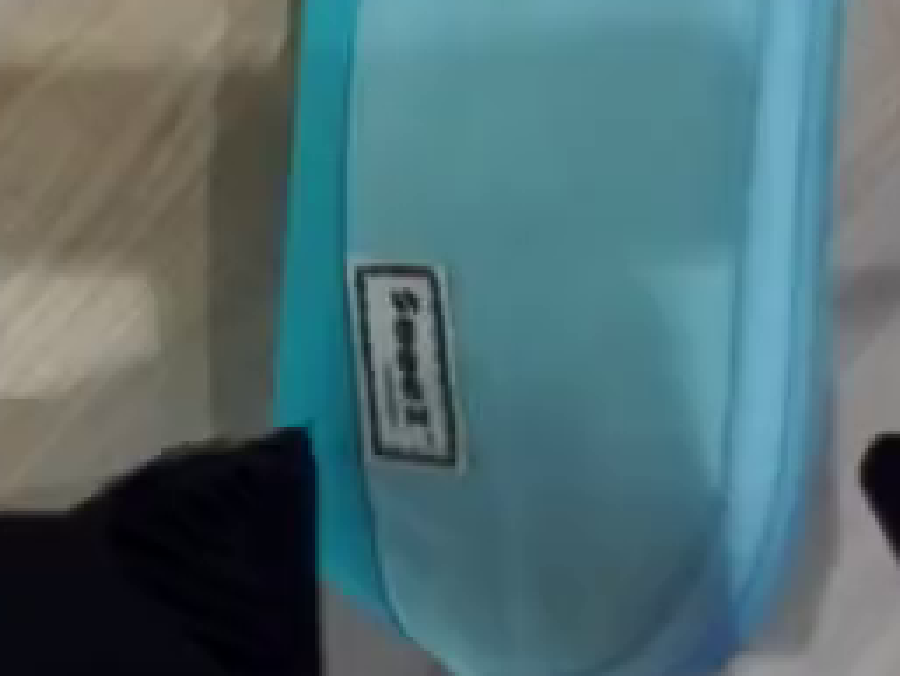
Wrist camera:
### Compute the real length of the small white label.
0.032 m

### the depth at the small white label?
0.204 m

